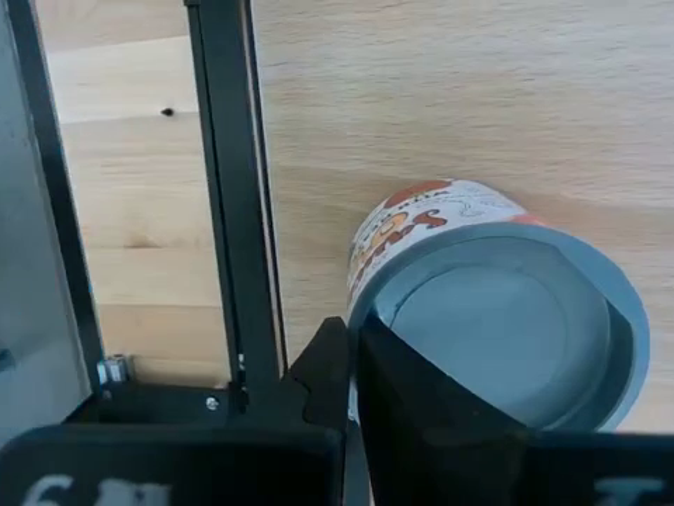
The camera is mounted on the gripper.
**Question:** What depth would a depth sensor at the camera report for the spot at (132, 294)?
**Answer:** Maybe 343 mm.

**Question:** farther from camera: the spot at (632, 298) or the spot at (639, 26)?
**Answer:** The more distant is the spot at (639, 26).

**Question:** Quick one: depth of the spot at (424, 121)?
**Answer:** Maybe 143 mm.

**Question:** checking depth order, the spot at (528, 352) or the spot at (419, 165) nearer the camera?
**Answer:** It's the spot at (528, 352).

